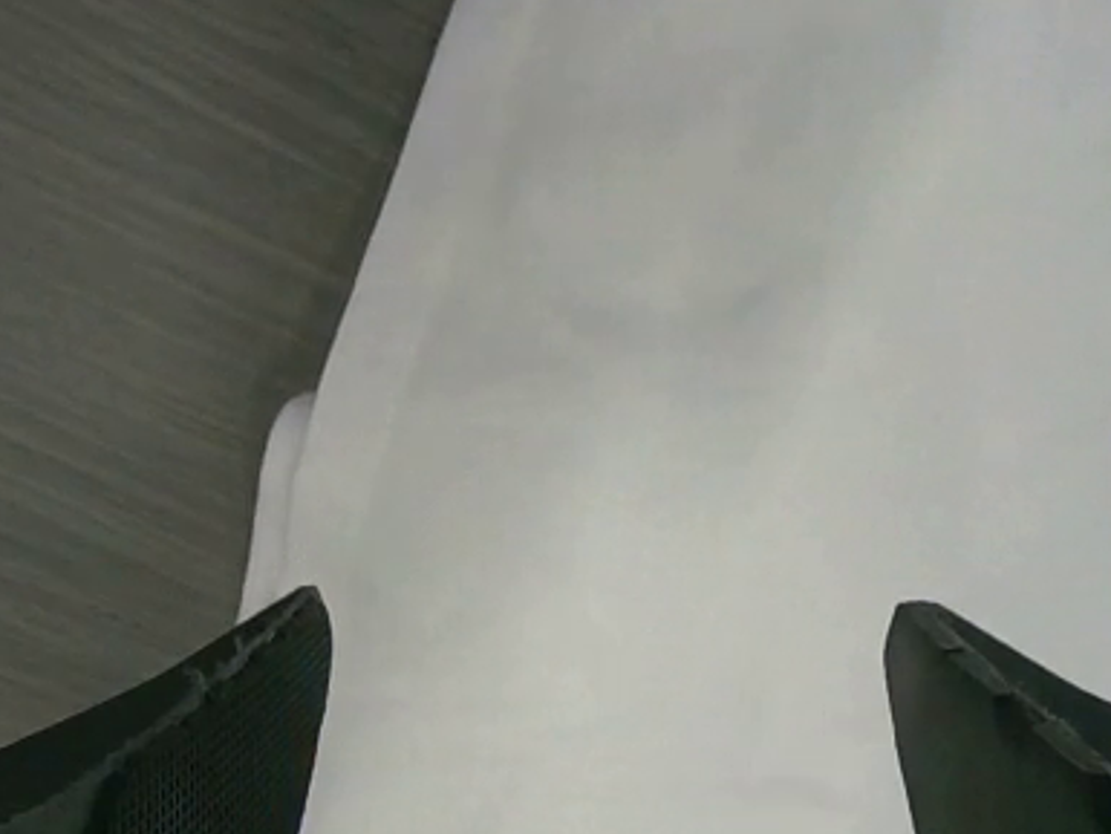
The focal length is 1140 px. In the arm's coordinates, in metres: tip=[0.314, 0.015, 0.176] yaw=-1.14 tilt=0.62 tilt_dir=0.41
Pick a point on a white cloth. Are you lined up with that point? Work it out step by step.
White cloth: at (1002, 197)
Going straight down, the gripper lands at: (614, 391)
Gap right in the picture: about 0.099 m
Gap up in the picture: about 0.051 m
Picture right, in the arm's axes = (cos(yaw), sin(yaw)) = (cos(-1.14), sin(-1.14)) = (0.418, -0.909)
Picture up, in the arm's axes = (-sin(yaw), cos(yaw)) = (0.909, 0.418)
Move = gap right * picture right + gap up * picture up = 0.099 * (0.418, -0.909) + 0.051 * (0.909, 0.418) = (0.088, -0.069) m
Goal = tip + move = (0.314, 0.015) + (0.088, -0.069) = (0.402, -0.054) m
Length of the move = sqrt(0.088^2 + (-0.069)^2) = 0.112 m
Lined up (within 0.02 m)? 0.112 >= 0.02, so no
